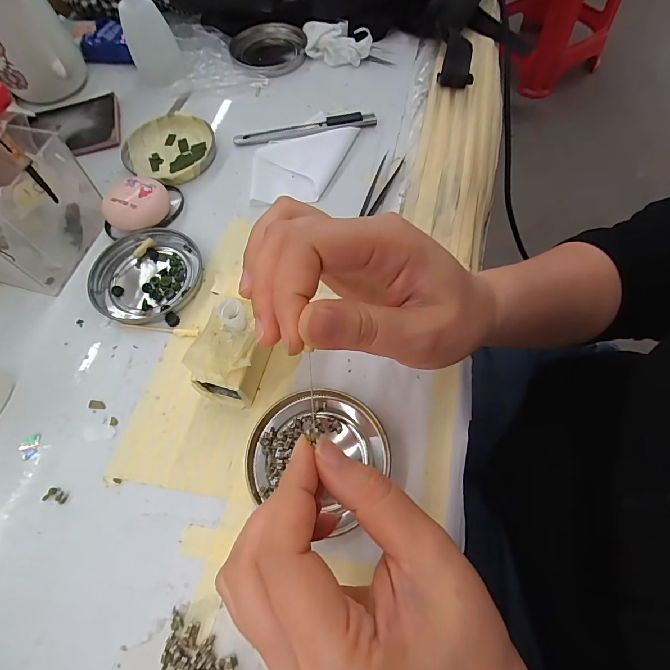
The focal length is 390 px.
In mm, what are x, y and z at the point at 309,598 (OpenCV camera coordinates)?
(-8, 81, 120)

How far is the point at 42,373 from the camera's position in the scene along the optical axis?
260 mm

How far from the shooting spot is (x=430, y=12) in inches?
15.39

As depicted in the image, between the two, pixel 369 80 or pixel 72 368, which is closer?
pixel 72 368

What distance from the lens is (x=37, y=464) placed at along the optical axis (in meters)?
0.234

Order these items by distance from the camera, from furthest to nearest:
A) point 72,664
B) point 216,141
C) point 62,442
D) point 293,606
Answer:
1. point 216,141
2. point 62,442
3. point 72,664
4. point 293,606

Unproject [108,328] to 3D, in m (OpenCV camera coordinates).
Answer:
(-0.157, -0.004, 0.270)

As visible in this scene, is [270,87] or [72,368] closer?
[72,368]

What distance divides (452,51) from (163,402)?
0.379 metres

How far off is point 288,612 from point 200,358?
5.31 inches

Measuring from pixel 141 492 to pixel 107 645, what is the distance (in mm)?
71

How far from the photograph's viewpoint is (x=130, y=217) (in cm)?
29.3

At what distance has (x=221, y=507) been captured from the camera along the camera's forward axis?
0.219 meters

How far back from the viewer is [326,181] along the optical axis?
0.318 metres

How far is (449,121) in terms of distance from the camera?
0.342 meters

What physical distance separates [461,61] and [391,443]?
34.1 cm

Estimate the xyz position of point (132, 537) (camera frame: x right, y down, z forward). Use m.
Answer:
(-0.112, 0.111, 0.215)

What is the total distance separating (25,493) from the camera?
0.745 feet

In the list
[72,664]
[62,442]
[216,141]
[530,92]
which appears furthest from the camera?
[530,92]

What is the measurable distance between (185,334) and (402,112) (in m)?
0.276

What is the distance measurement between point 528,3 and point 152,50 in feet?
6.378

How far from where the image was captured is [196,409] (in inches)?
9.59

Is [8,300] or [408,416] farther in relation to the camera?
[8,300]
